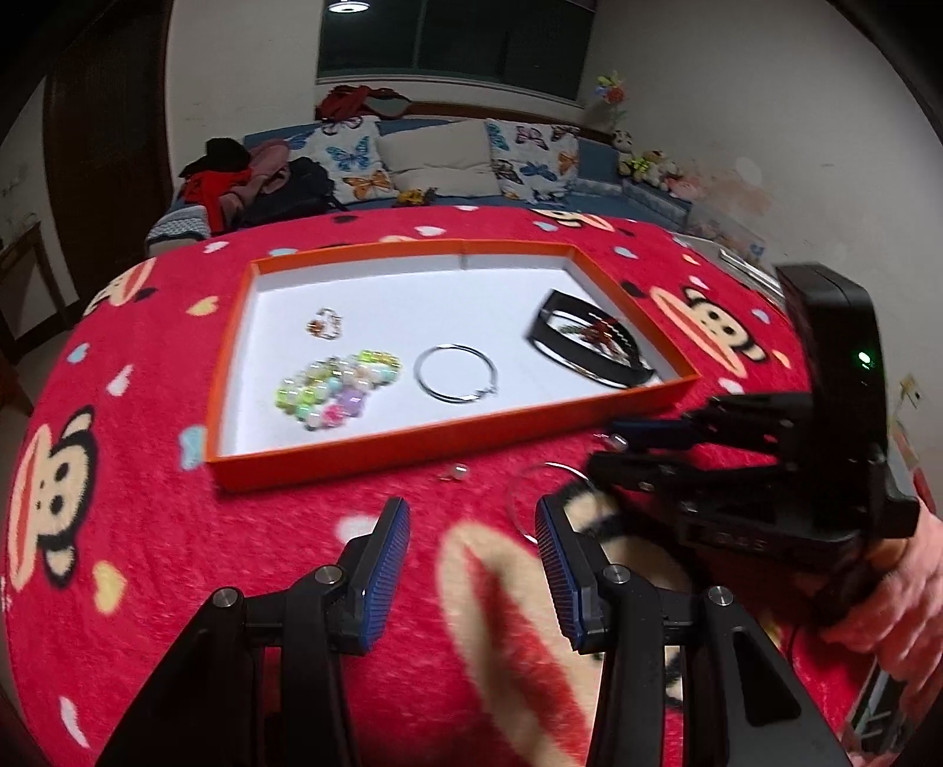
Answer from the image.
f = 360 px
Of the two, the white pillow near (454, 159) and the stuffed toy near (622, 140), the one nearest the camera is the white pillow.
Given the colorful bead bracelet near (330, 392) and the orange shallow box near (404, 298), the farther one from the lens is the orange shallow box.
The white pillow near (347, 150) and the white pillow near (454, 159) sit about 52 cm from each other.
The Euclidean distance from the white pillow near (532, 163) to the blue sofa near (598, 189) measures 63 cm.
